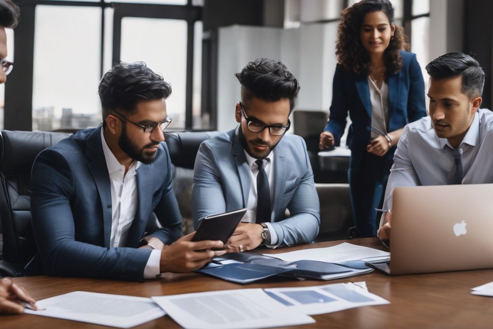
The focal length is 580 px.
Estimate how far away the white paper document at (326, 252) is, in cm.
168.8
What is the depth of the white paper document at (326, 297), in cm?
124.8
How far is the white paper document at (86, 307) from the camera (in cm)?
115.4
